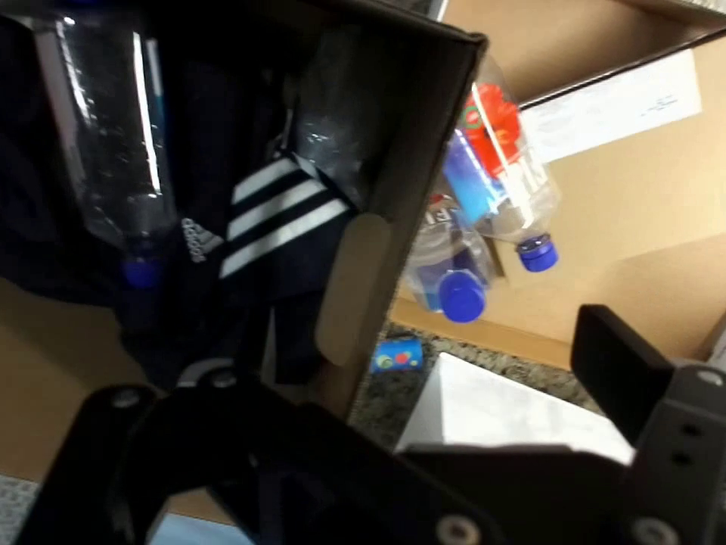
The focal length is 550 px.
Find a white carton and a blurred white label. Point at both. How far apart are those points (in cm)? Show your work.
White carton: pixel (497, 412), depth: about 50.6 cm
Blurred white label: pixel (615, 107), depth: about 44.3 cm
Difference across the image: about 27.0 cm
Depth difference = 50.6 - 44.3 = 6.3 cm
Straight-line distance = sqrt(difference across the image^2 + depth difference^2) = sqrt(27.0^2 + 6.3^2) = 27.7 cm
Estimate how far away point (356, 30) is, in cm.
38.3
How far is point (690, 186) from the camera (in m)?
0.460
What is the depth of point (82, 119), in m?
0.327
